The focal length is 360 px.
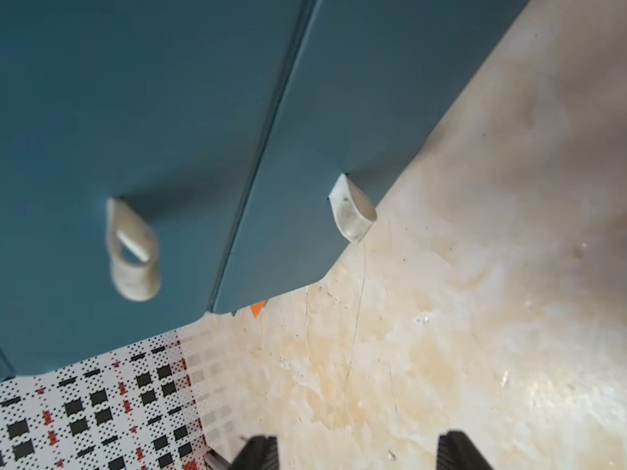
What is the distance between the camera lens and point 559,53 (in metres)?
0.11

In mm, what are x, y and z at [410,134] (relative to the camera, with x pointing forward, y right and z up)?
(145, 40, 38)

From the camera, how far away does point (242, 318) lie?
37.8cm

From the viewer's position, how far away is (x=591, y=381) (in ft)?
0.37

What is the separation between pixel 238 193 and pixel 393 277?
0.10 m

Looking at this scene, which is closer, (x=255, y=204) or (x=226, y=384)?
(x=255, y=204)

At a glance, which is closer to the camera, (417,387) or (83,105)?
(83,105)

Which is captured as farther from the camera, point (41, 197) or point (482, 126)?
point (482, 126)

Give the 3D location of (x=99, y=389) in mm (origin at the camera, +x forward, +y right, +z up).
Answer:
(648, -368, -252)

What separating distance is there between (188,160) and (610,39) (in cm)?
12.1

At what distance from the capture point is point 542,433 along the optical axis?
0.420ft

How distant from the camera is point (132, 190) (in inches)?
3.76

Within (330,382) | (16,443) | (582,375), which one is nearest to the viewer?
(582,375)

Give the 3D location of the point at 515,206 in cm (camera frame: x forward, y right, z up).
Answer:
(12.6, 7.5, 1.0)

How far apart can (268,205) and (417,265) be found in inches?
3.13

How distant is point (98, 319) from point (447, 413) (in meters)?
0.16

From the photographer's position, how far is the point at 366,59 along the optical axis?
0.319 feet

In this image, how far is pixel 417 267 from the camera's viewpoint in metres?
0.17

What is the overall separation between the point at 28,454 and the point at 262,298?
621mm

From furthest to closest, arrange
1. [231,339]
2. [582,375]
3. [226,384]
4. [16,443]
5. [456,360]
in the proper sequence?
1. [16,443]
2. [226,384]
3. [231,339]
4. [456,360]
5. [582,375]

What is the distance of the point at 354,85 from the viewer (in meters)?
0.10

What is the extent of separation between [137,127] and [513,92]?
0.382 ft

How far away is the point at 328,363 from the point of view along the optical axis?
0.25 meters
